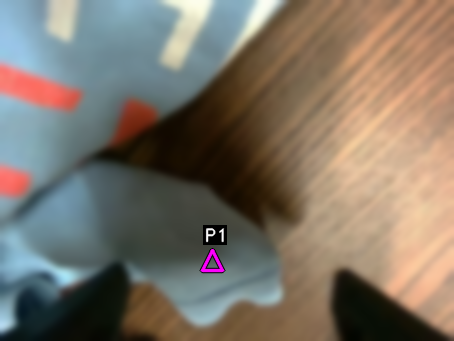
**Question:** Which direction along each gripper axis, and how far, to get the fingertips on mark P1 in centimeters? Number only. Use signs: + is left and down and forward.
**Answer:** 0.5, -0.5, 0.2

